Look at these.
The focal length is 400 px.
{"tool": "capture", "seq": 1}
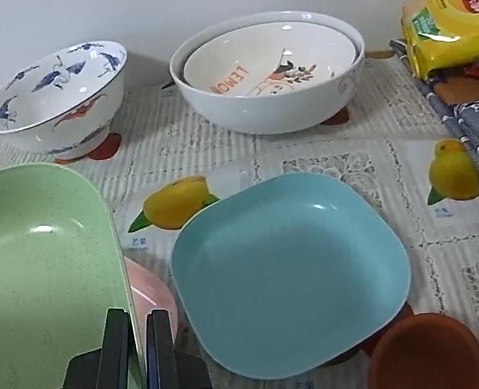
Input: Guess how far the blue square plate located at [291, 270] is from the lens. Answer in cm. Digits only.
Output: 27.2
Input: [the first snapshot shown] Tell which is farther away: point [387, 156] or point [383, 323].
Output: point [387, 156]
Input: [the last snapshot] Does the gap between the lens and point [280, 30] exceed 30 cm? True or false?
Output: true
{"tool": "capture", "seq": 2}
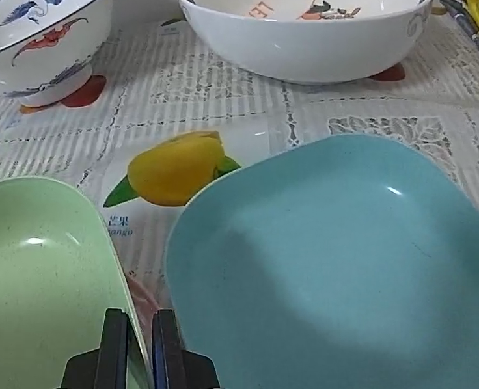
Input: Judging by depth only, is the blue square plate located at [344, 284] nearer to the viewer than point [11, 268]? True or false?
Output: false
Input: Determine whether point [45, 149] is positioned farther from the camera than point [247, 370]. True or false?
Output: true
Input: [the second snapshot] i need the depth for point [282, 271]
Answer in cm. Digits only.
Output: 18.0
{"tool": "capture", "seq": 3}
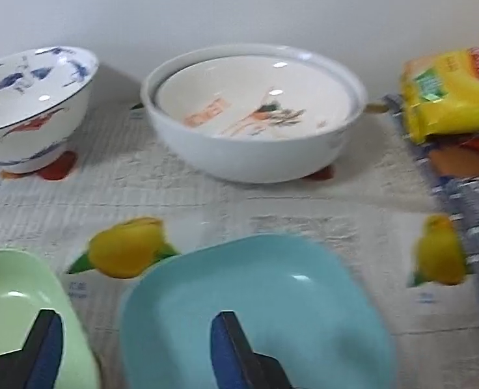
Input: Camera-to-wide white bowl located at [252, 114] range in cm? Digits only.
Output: 40.6
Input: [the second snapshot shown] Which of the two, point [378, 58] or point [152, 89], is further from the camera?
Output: point [152, 89]
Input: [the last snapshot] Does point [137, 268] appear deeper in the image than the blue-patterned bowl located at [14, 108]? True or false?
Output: false
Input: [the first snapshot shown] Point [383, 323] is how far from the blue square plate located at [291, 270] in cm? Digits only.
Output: 8.1
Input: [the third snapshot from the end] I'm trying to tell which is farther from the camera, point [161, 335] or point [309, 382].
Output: point [309, 382]
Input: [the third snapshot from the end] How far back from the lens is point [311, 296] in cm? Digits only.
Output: 25.6
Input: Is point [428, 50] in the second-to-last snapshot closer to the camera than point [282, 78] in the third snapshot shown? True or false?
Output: true
